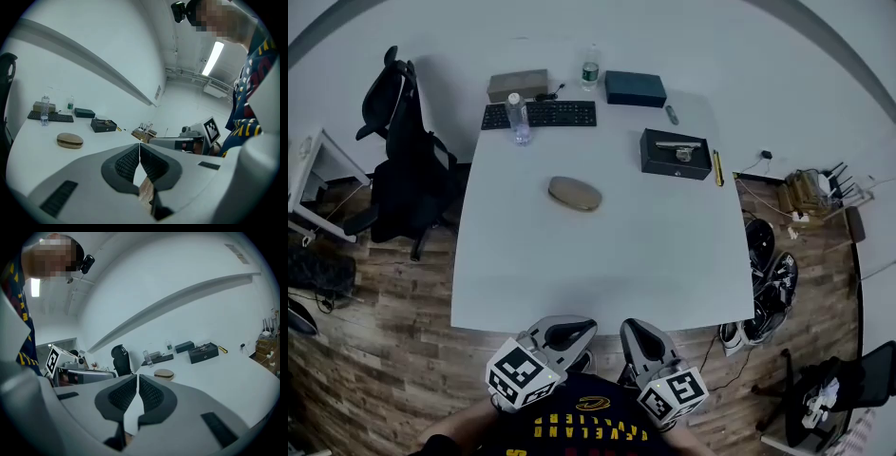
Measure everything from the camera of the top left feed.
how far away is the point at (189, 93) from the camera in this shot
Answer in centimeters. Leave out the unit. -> 245.5
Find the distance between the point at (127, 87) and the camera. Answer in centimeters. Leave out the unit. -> 130.2
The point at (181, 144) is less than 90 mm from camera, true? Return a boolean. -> false
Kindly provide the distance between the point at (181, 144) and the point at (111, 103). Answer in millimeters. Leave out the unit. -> 1175
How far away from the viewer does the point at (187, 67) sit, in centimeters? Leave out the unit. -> 184.1
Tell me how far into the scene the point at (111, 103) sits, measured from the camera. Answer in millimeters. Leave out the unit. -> 1112
